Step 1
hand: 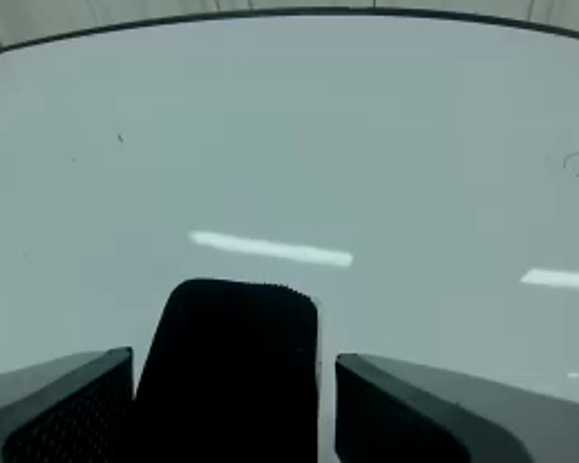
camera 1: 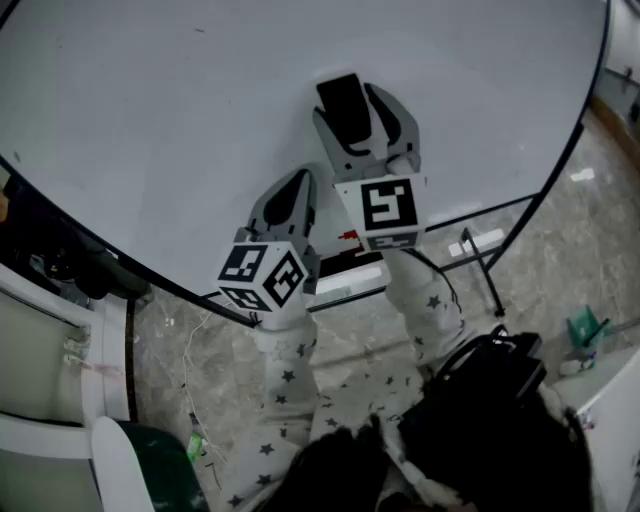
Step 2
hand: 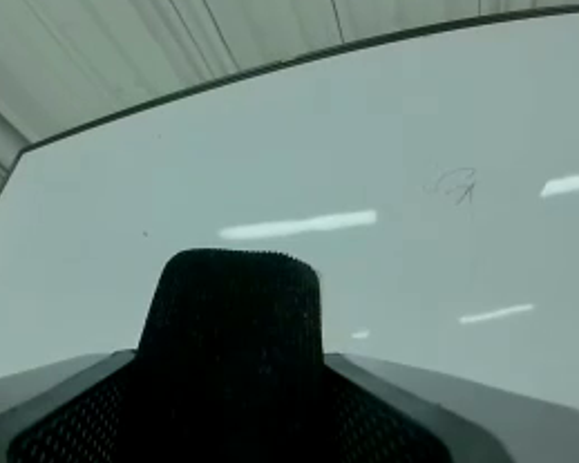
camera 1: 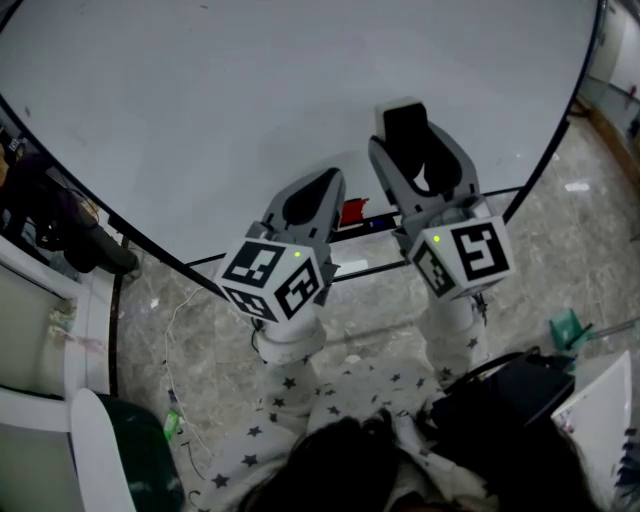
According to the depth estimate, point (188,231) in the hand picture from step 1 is 16.4 centimetres from the camera.
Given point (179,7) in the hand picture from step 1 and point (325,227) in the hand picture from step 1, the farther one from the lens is point (179,7) in the hand picture from step 1.
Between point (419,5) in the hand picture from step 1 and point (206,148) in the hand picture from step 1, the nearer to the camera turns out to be point (206,148) in the hand picture from step 1.
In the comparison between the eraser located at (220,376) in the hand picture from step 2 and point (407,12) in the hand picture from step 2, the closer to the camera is the eraser located at (220,376) in the hand picture from step 2.
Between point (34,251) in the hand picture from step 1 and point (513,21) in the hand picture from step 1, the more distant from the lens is point (513,21) in the hand picture from step 1.
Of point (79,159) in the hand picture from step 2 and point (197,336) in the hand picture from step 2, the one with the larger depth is point (79,159) in the hand picture from step 2.
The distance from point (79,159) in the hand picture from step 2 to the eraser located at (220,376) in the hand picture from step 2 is 51.4 centimetres.
